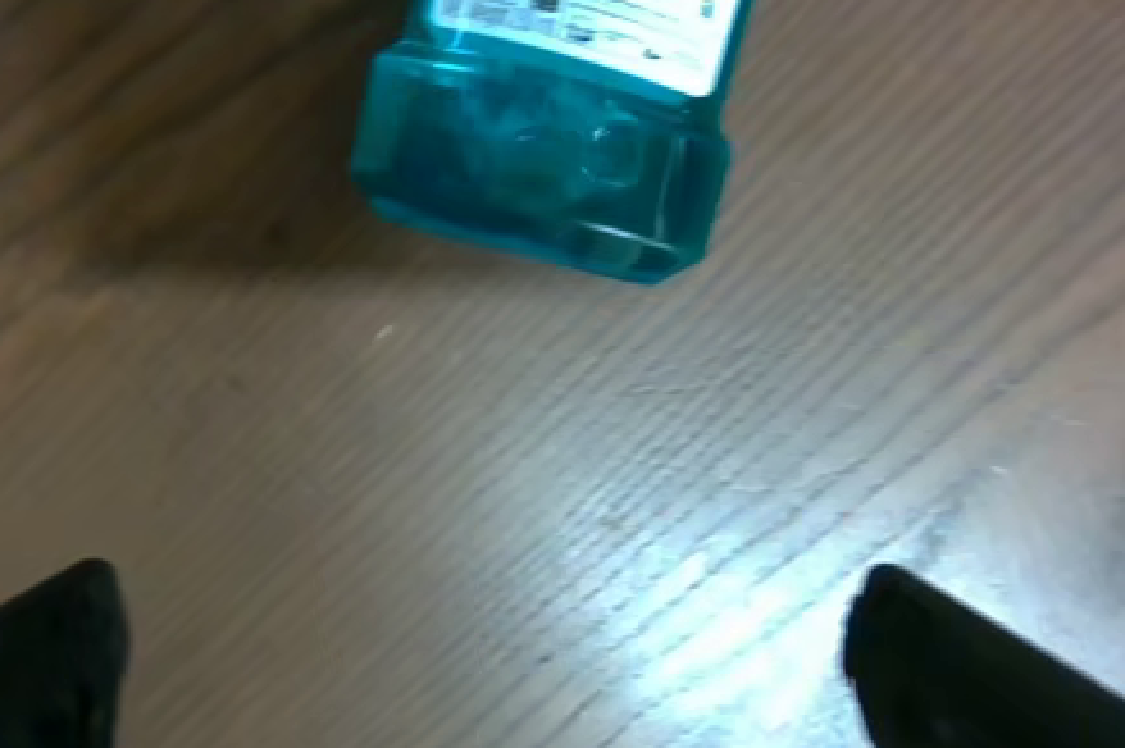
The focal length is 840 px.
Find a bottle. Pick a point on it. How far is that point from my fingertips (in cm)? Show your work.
Where the fingertips would meet: pixel (471, 610), depth ≈ 9.5 cm
Bottle: pixel (539, 147), depth ≈ 15.6 cm
Forward = object depth - fingertip depth = 15.6 - 9.5 = 6.1 cm
Right of the fingertips ≈ 1.2 cm
Down from the fingertips ≈ -6.5 cm
Straight-line distance = √(forward² + right² + down²) = √(6.1² + 1.2² + (-6.5)²) = 9.0 cm
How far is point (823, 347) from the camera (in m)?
0.200
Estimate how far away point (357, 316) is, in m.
0.200
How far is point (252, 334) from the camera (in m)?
0.201
